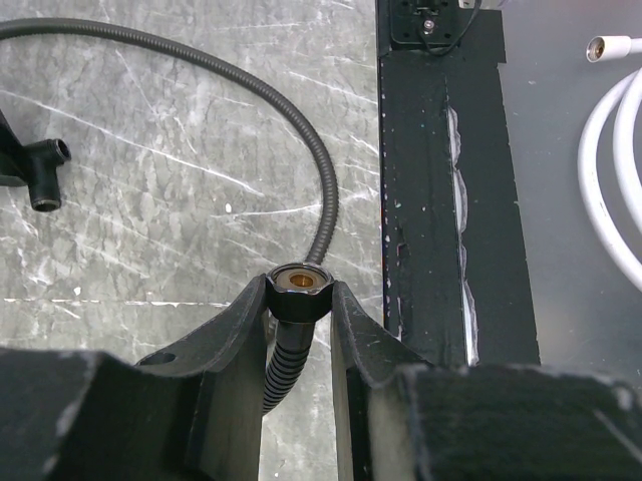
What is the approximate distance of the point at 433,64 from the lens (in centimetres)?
38.2

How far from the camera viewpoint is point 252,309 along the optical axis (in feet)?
0.363

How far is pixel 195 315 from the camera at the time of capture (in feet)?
1.048

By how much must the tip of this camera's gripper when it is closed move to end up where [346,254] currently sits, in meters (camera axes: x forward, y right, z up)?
(0.183, 0.029, 0.008)

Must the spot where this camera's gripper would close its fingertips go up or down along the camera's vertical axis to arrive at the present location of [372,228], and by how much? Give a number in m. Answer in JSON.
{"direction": "up", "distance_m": 0.030}

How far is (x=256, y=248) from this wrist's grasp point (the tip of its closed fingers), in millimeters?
192

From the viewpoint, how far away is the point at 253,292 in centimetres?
12.7

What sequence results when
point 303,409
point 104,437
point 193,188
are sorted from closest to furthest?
point 104,437 < point 303,409 < point 193,188

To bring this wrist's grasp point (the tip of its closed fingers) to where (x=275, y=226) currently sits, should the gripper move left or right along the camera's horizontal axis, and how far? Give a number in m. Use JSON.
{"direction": "left", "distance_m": 0.032}

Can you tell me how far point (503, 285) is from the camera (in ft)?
1.049

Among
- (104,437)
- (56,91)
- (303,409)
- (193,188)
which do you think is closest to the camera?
(104,437)

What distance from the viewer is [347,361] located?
8.1 centimetres

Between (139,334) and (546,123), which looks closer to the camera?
(139,334)

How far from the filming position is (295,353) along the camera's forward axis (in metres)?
0.151

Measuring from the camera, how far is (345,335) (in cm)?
9.4

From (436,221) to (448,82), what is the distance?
0.144 meters

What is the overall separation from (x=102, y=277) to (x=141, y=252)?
3.8 cm

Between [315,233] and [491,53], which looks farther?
[491,53]

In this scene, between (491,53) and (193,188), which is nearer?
(193,188)

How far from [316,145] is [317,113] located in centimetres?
3.9

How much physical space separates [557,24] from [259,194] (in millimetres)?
349

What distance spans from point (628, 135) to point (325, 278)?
0.331 metres

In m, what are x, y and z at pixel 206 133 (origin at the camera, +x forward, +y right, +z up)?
(0.367, -0.106, 0.103)

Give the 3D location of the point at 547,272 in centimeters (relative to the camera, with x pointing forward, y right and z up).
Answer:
(32.3, 18.9, -2.4)

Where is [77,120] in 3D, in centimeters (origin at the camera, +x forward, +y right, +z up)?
(37.4, -23.3, 11.8)

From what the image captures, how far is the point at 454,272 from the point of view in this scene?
32.4cm

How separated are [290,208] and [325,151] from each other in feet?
0.200
